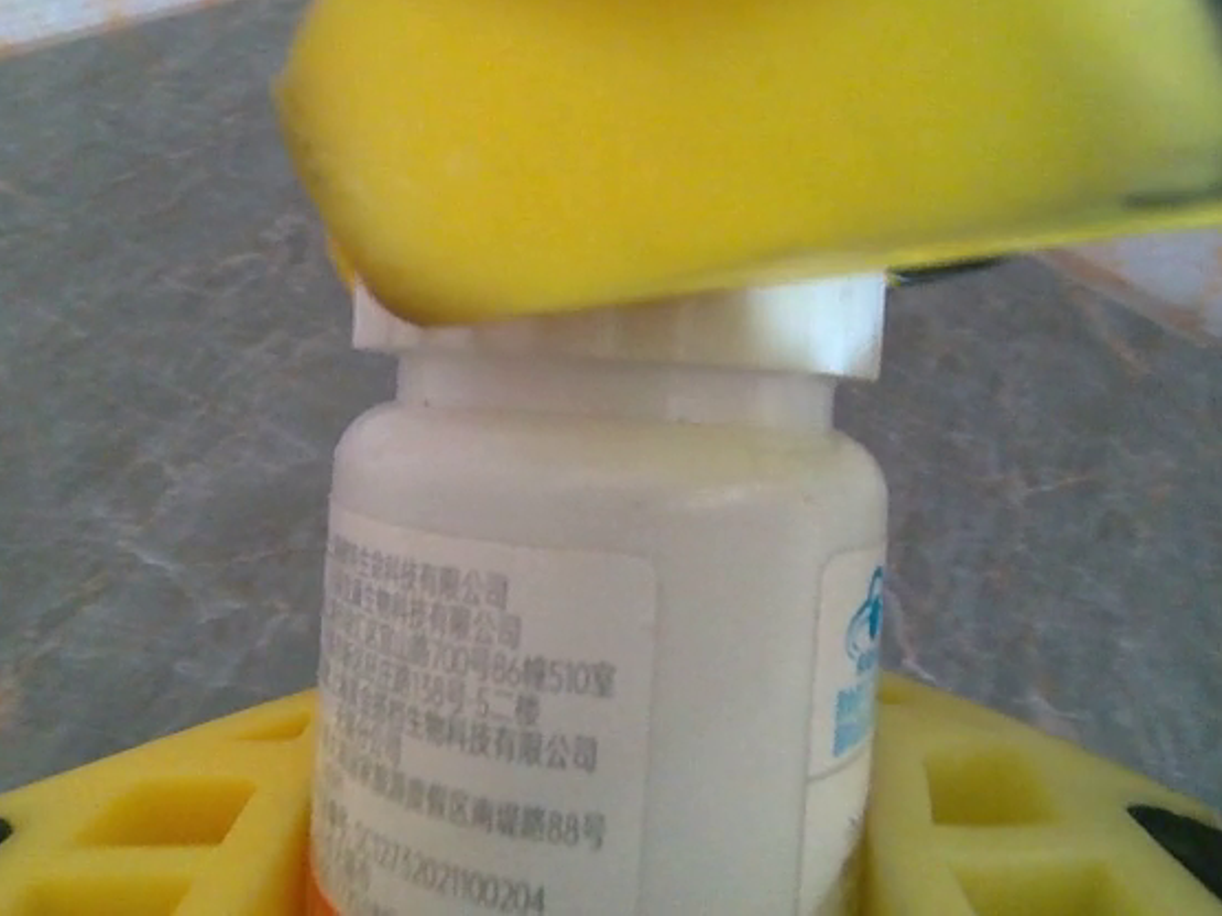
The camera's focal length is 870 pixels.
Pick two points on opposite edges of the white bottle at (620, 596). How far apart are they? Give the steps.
True span ~ 4.1 cm
Opposite edges: (326, 596), (879, 596)
Span in pixels = 879 - 326 = 553 px
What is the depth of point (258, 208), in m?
0.438
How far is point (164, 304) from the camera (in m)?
0.381
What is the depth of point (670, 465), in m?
0.057
